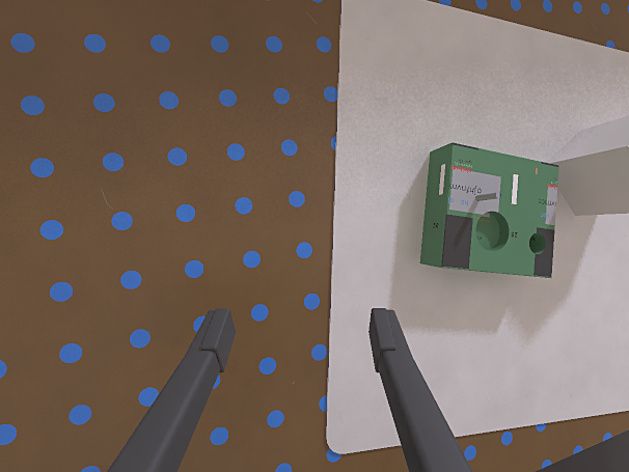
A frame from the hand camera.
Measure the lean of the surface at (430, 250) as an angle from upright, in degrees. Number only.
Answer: 0
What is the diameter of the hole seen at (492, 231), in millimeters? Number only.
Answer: 28
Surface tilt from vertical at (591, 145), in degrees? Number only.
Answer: 0
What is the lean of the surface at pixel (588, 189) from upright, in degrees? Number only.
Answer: 0
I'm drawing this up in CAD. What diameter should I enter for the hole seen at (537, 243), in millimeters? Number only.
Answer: 15
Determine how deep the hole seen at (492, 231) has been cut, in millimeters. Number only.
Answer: 7
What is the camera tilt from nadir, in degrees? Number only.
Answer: 13
